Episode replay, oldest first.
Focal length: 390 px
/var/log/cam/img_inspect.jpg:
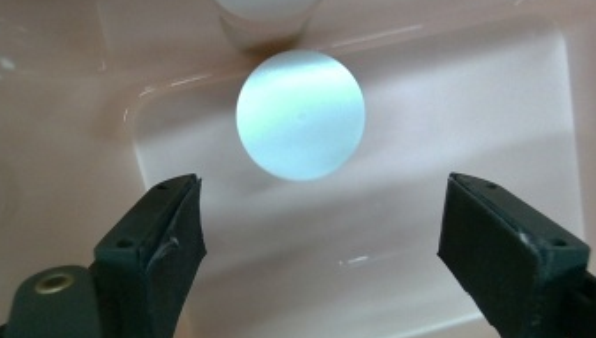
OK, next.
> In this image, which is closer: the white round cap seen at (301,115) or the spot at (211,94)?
It's the white round cap seen at (301,115).
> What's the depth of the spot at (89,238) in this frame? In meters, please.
About 0.167 metres.
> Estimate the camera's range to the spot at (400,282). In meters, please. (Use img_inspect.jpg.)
The camera is 0.191 metres from the spot at (400,282).
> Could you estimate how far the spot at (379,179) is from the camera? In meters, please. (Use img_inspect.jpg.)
Looks like 0.181 metres.
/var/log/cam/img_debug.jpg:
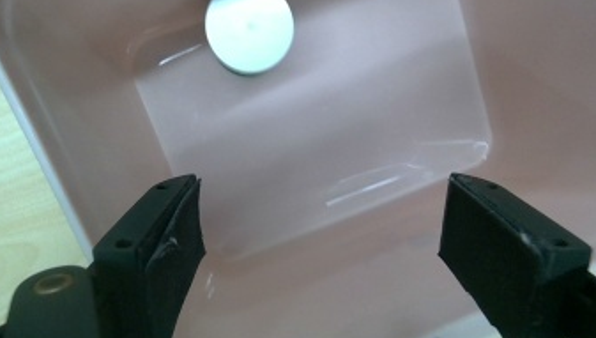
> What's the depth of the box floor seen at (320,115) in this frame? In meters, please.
Approximately 0.241 metres.
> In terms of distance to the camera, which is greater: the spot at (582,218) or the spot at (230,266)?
The spot at (230,266), I'd say.
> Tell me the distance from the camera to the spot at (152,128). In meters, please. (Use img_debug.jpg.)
0.223 metres, roughly.
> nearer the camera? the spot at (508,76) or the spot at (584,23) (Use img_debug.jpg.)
the spot at (584,23)
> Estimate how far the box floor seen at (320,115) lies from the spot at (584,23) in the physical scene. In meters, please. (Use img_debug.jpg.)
Best guess: 0.137 metres.
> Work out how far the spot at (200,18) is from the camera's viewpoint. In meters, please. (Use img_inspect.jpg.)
Close to 0.159 metres.
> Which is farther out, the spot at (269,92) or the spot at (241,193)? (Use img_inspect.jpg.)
The spot at (241,193) is more distant.
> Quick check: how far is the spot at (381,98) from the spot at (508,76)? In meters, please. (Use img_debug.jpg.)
Around 0.076 metres, point to point.
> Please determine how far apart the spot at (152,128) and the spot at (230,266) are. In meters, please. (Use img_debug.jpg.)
They're about 0.099 metres apart.
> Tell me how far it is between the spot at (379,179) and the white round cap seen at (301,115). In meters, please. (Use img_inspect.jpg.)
0.077 metres or so.
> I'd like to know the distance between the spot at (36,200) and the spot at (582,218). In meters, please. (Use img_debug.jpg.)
0.287 metres
